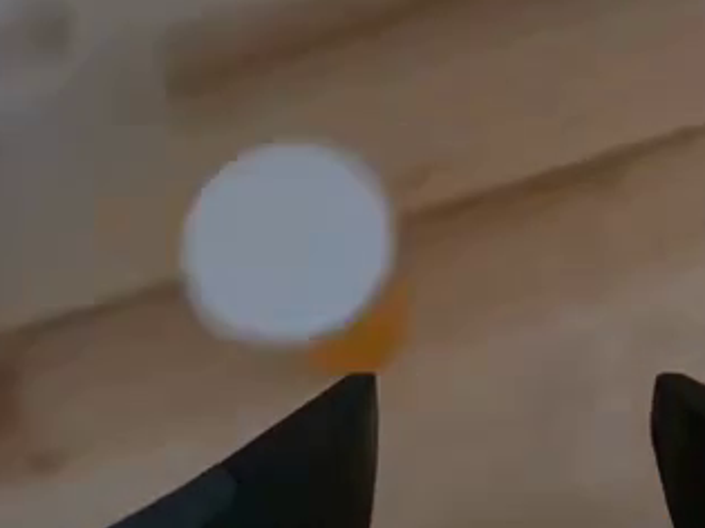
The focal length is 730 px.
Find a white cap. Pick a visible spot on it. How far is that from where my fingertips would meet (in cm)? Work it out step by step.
Where the fingertips would meet: at (523, 410), depth ~ 11.0 cm
White cap: at (289, 244), depth ~ 15.4 cm
Ahead = object depth - fingertip depth = 15.4 - 11.0 = 4.4 cm
Right of the fingertips ~ -4.6 cm
Down from the fingertips ~ -2.7 cm
Total distance = sqrt(ahead**2 + right**2 + down**2) = sqrt(4.4**2 + (-4.6)**2 + (-2.7)**2) = 6.9 cm
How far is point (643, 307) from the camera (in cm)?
21.9
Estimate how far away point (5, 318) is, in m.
0.223
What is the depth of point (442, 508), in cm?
20.3
